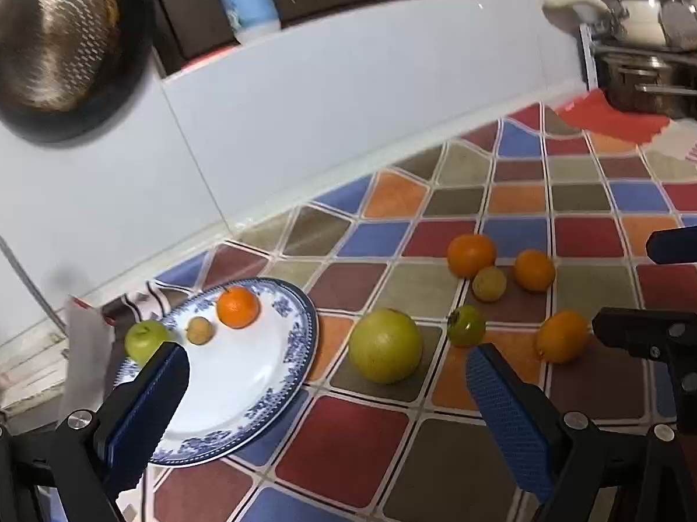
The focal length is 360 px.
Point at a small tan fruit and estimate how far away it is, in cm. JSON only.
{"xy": [199, 327], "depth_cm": 32.4}
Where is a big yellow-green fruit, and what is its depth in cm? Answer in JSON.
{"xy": [386, 343], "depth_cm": 21.5}
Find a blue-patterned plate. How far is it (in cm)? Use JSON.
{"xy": [247, 372], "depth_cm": 28.1}
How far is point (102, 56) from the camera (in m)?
0.272
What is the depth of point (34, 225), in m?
0.342
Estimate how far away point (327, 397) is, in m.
0.238
